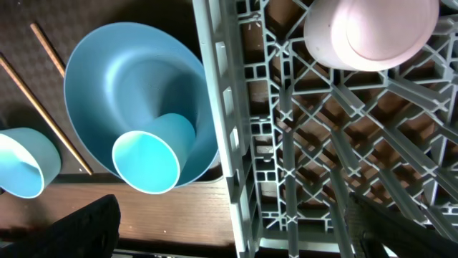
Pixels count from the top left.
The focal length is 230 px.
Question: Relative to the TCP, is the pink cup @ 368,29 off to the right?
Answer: yes

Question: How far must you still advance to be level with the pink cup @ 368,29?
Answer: 7.9 cm

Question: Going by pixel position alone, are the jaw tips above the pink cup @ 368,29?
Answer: no

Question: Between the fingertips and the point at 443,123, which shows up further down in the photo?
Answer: the fingertips

